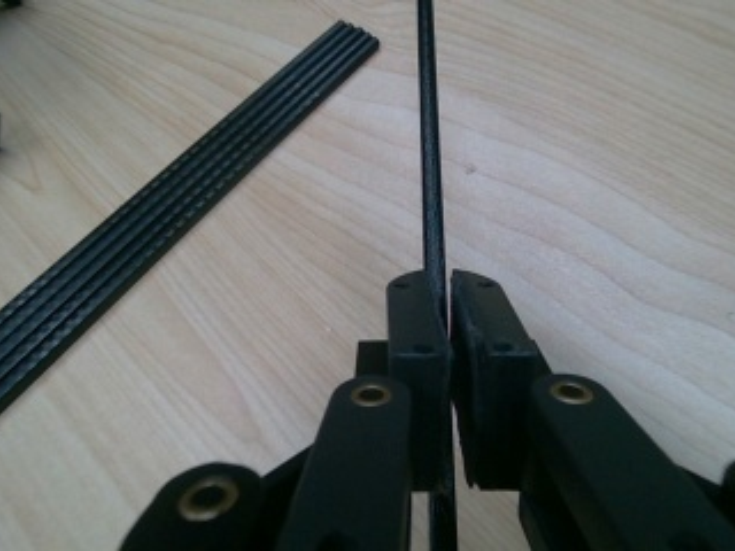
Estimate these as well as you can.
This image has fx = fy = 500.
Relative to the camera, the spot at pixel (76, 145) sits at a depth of 0.213 m.
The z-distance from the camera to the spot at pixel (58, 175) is 0.208 m.
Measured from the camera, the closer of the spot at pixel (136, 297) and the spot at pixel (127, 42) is the spot at pixel (136, 297).
